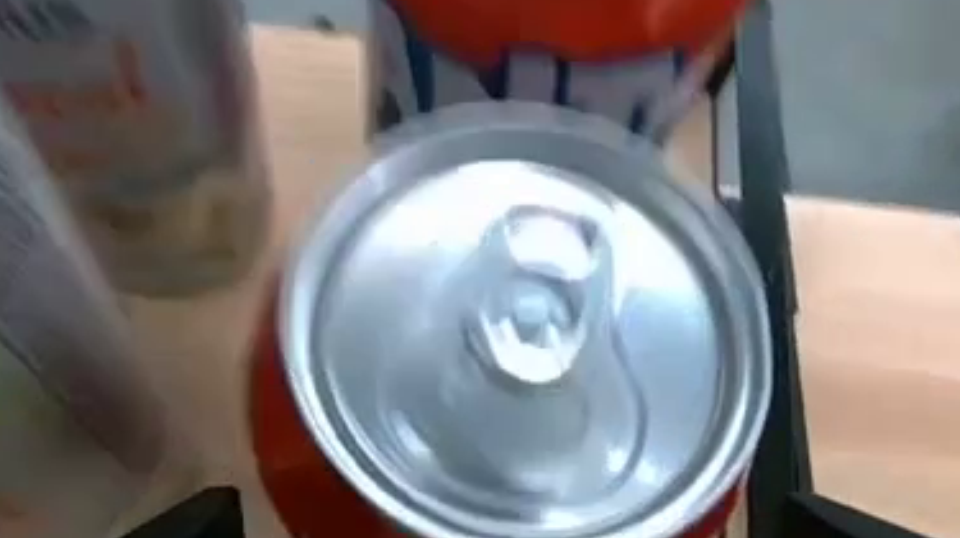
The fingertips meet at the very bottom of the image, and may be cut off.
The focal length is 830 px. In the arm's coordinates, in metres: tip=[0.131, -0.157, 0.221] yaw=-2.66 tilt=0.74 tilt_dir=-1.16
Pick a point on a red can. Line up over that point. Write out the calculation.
Red can: pixel (513, 380)
Spot straight below the gripper: (533, 521)
Offset right in the picture ≈ -0.005 m
Offset up in the picture ≈ 0.012 m
Picture right, in the arm's axes = (cos(yaw), sin(yaw)) = (cos(-2.66), sin(-2.66)) = (-0.886, -0.463)
Picture up, in the arm's axes = (-sin(yaw), cos(yaw)) = (0.463, -0.886)
Move = offset right × picture right + offset up × picture up = -0.005 × (-0.886, -0.463) + 0.012 × (0.463, -0.886) = (0.010, -0.008) m
Goal = tip + move = (0.131, -0.157) + (0.010, -0.008) = (0.141, -0.165) m
Distance to move = √(0.010² + (-0.008)²) = 0.013 m
Lined up to begin with (within 0.02 m)? 0.013 < 0.02, so yes
